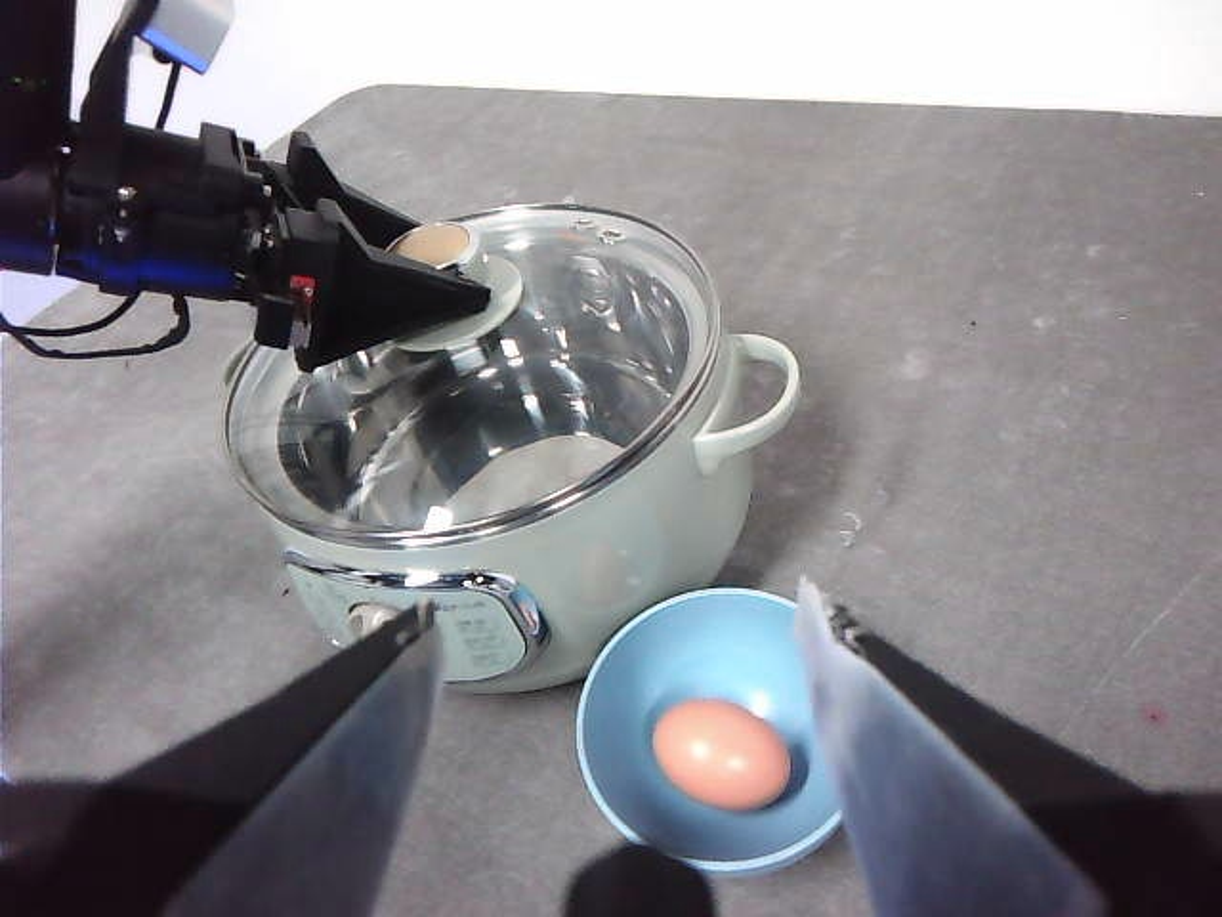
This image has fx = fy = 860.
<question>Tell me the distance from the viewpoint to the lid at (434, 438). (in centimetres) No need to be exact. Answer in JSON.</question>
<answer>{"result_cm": 51}</answer>
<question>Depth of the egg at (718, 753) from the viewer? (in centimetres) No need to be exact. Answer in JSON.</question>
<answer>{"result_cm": 36}</answer>
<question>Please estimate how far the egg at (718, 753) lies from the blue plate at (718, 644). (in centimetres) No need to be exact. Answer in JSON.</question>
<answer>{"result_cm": 5}</answer>
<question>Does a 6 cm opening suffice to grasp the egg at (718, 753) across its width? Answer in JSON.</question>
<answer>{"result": true}</answer>
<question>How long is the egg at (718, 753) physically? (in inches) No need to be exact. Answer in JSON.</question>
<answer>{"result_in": 2}</answer>
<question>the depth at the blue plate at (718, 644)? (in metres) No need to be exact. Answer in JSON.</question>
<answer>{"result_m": 0.40}</answer>
